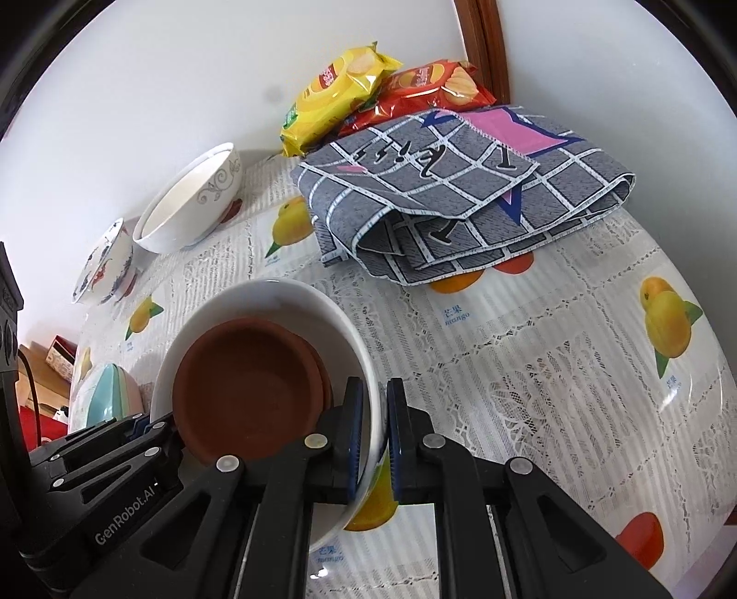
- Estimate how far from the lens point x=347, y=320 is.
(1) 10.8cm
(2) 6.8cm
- 1
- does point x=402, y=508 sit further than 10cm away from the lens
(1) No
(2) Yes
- 2
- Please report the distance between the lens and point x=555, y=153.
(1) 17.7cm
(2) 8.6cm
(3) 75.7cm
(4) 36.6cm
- 1
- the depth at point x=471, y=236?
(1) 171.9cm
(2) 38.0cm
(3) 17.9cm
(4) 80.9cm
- 3
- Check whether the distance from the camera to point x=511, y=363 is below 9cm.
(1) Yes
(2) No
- 2
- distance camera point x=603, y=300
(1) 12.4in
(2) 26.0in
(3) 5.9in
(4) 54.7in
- 3
